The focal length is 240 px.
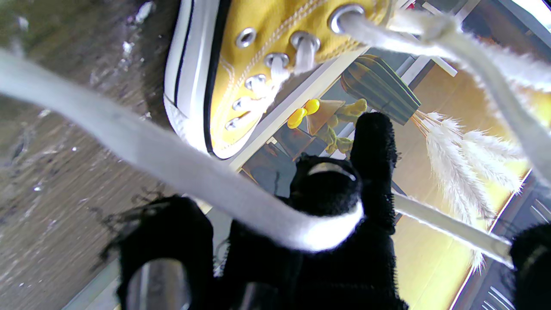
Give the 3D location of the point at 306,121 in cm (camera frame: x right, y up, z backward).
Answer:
(7.2, 8.2, -51.2)

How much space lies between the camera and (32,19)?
0.066m

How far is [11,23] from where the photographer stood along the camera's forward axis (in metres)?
0.062

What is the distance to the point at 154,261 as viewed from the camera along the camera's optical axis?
67 mm

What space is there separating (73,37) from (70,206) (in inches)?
5.30

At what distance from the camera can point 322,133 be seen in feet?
1.673

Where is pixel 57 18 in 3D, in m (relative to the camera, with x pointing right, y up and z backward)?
(-0.066, 0.043, -0.070)

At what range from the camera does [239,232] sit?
8.1 centimetres

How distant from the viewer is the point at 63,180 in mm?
134

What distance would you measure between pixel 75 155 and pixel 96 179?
0.042m

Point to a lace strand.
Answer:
(181, 172)

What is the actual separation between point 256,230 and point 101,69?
0.299ft

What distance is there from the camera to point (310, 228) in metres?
0.079

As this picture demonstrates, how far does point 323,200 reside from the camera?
0.275 feet

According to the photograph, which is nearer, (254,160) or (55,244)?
(55,244)

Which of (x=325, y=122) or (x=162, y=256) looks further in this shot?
(x=325, y=122)

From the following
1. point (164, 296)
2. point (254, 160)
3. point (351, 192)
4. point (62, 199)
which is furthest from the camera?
point (254, 160)

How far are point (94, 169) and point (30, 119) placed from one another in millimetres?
70
